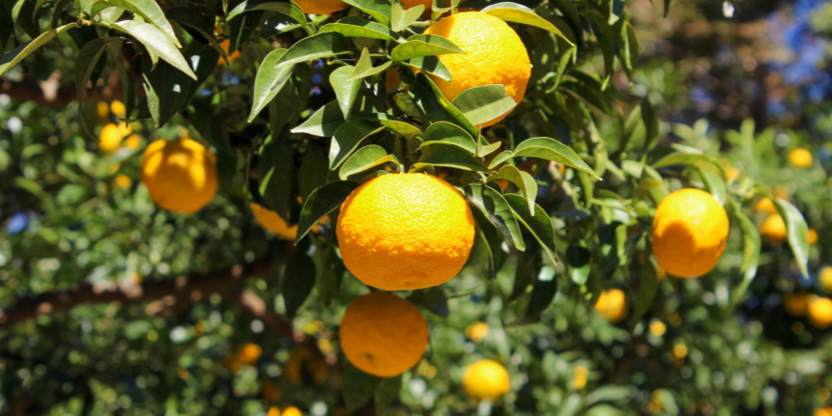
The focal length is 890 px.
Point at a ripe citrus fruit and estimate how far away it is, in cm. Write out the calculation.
Pixel: (405, 231)
Endpoints: (338, 235), (473, 228)
Size in pixels = √((473 − 338)² + (235 − 228)²) = 135 px
Actual size ≈ 6.8 cm
Depth = focal length × actual size / size in pixels = 890 × 6.8 / 135 = 44.8 cm
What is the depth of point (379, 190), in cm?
44.6
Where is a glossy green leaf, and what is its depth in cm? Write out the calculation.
Pixel: (553, 153)
Endpoints: (520, 142), (601, 179)
Size in pixels = √((601 − 520)² + (179 − 142)²) = 89 px
Actual size ≈ 4.5 cm
Depth = focal length × actual size / size in pixels = 890 × 4.5 / 89 = 45.0 cm
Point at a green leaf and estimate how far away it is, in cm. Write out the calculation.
Pixel: (747, 251)
Endpoints: (732, 199), (741, 300)
Size in pixels = √((741 − 732)² + (300 − 199)²) = 101 px
Actual size ≈ 7.4 cm
Depth = focal length × actual size / size in pixels = 890 × 7.4 / 101 = 65.2 cm
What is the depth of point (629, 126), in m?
0.699
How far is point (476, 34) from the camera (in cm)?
46.6
